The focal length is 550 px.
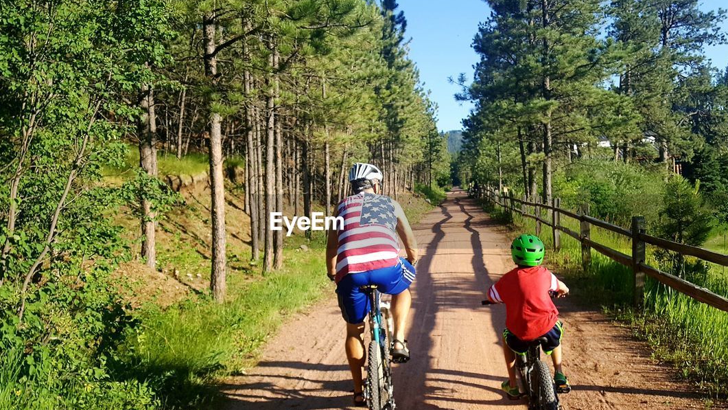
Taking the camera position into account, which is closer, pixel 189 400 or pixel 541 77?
pixel 189 400

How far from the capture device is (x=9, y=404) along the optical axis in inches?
154

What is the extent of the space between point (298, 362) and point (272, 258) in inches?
352

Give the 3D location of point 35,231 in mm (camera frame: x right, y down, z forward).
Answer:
(-2623, 217, 4480)

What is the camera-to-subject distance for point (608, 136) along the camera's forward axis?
2239 centimetres

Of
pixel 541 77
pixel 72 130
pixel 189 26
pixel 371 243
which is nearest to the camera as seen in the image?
pixel 371 243

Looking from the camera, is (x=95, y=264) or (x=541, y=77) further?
(x=541, y=77)

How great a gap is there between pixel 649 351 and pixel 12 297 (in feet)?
20.1

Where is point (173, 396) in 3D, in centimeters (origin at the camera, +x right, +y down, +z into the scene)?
(-177, 179, 512)

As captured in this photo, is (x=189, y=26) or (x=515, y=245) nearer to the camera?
(x=515, y=245)

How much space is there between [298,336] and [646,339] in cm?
435

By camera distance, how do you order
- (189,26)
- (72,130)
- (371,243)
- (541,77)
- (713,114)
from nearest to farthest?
(371,243)
(72,130)
(189,26)
(541,77)
(713,114)

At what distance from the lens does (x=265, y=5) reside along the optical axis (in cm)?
878

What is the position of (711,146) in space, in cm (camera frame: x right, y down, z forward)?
(2435, -408, 3769)

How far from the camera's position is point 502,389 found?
4.80 m

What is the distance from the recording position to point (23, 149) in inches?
186

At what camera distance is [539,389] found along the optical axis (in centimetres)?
376

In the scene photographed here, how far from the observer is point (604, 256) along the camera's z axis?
10.3m

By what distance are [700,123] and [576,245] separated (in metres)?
34.2

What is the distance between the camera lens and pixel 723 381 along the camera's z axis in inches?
188

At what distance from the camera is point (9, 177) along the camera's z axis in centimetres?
474

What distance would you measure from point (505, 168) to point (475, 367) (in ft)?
90.2

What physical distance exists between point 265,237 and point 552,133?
13.5m
